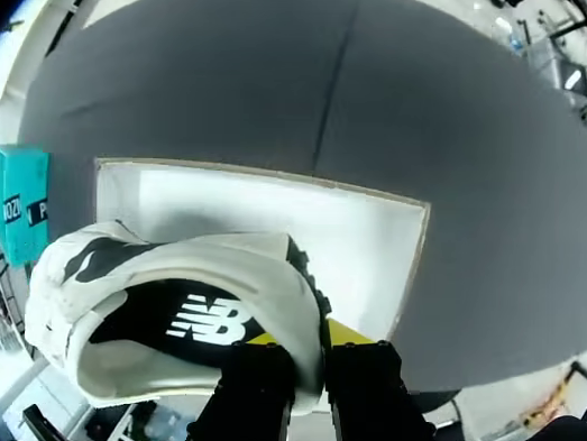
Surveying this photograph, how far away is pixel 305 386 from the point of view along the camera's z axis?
0.081m

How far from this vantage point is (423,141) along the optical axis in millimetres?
263

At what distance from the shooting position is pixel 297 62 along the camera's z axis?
263 millimetres

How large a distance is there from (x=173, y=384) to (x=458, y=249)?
0.360m

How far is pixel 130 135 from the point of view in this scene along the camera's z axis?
1.003 ft

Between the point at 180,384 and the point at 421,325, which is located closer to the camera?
the point at 180,384

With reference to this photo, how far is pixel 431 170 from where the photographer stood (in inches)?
10.55

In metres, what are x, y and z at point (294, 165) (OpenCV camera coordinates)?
(0.001, -0.068, 0.288)

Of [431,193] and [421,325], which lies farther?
[421,325]

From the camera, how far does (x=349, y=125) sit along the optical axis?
0.272 metres

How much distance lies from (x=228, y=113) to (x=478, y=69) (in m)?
0.387

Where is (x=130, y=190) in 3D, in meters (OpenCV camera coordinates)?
(-0.267, -0.052, 0.319)

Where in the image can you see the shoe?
[167,308]

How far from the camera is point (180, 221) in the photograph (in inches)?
12.50

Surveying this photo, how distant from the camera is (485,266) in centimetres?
27.9

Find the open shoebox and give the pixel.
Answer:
(313,212)

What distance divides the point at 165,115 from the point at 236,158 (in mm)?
144

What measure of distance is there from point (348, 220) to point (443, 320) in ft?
0.773
